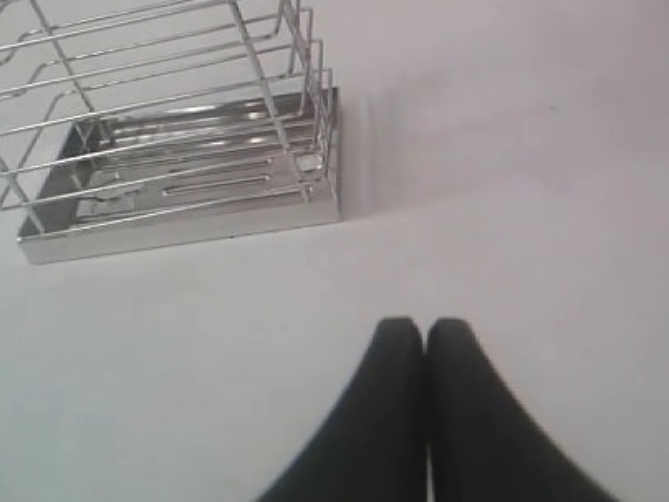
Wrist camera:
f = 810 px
Between the point at (298, 161) and the point at (414, 345), which is at greater depth?
point at (298, 161)

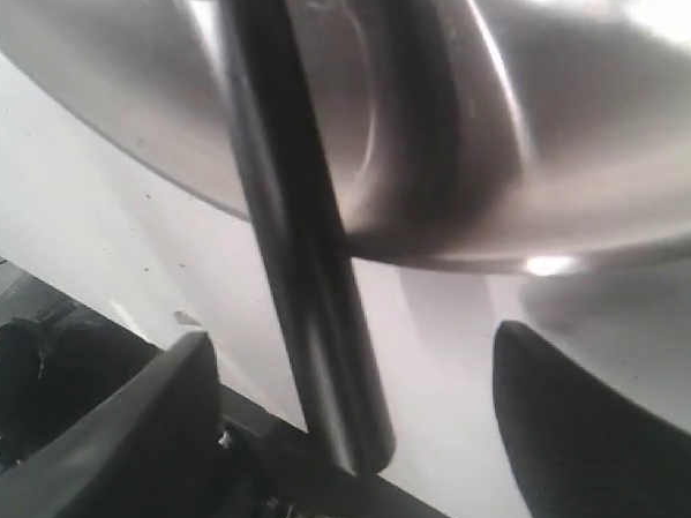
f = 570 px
Between the point at (330, 263) and the point at (408, 417), which is at greater depth?
point at (408, 417)

